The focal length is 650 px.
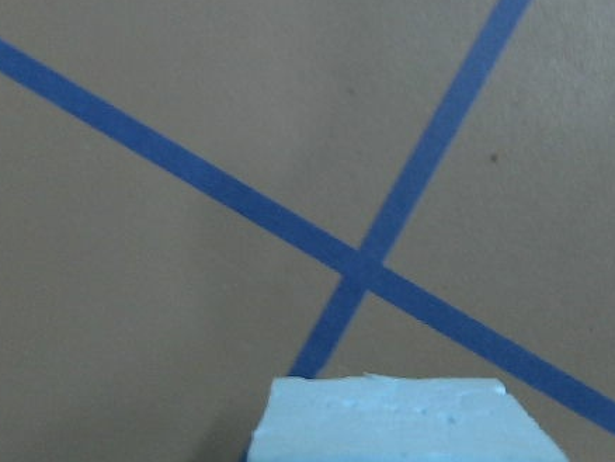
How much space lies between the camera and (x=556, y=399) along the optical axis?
23.4 centimetres

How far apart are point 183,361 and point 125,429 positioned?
0.03m

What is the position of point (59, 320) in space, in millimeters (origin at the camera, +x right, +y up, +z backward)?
(-89, -32, -239)

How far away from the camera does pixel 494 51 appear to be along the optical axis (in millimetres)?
236

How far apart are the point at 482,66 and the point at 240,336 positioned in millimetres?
133

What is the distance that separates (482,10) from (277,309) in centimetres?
13.3

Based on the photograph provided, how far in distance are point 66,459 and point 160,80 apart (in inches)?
5.56

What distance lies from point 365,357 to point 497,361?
0.05 m

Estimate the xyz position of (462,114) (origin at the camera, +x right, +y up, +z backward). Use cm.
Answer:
(5.7, 4.3, -23.6)

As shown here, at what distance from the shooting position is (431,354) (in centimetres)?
23.5

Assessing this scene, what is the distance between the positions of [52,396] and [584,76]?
0.745 feet

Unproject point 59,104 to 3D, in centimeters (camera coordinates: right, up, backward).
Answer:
(-9.1, 4.7, -24.2)

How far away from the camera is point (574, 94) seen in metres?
0.23

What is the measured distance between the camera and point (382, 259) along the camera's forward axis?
236mm

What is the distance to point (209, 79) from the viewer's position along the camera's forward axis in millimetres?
239

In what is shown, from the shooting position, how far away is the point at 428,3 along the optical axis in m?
0.23

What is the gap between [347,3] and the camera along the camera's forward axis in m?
0.24

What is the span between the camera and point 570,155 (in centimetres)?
23.4
